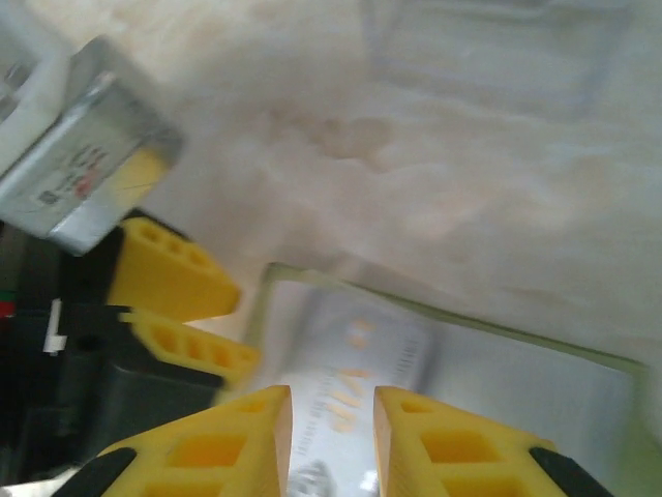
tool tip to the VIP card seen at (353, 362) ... 3.2 in.
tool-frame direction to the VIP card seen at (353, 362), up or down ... Down.
